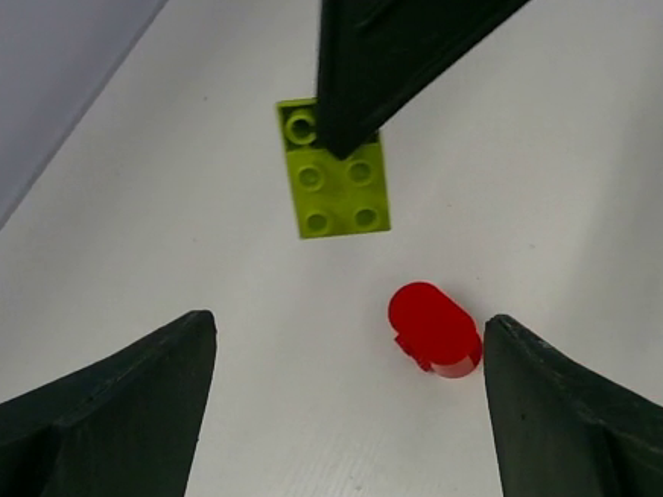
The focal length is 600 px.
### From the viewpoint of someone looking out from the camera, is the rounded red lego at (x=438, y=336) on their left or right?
Right.

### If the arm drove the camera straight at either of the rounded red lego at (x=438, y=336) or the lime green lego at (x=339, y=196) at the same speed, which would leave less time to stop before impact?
The lime green lego.

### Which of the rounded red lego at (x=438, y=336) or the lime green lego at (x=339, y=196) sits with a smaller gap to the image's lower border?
The rounded red lego.

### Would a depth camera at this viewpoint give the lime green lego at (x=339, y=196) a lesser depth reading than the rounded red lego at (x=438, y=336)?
Yes.

